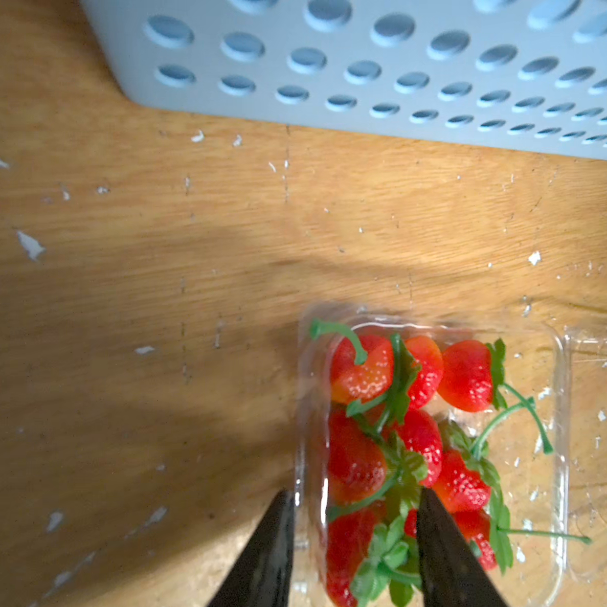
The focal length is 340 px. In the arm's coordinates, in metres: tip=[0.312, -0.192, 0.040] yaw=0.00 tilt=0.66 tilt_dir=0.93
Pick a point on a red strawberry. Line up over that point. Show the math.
Red strawberry: at (465, 386)
Spot straight below the gripper: (318, 475)
Error right in the image ~ 0.052 m
Error up in the image ~ 0.025 m
Image right, in the arm's axes = (cos(yaw), sin(yaw)) = (cos(0.00), sin(0.00)) = (1.000, 0.000)
Image up, in the arm's axes = (-sin(yaw), cos(yaw)) = (0.000, 1.000)
Move = error right * image right + error up * image up = 0.052 * (1.000, 0.000) + 0.025 * (0.000, 1.000) = (0.052, 0.025) m
Target = tip + move = (0.312, -0.192) + (0.052, 0.025) = (0.364, -0.167) m
Length of the move = sqrt(0.052**2 + 0.025**2) = 0.058 m
Lined up before the move (within 0.02 m)? 0.058 >= 0.02, so no
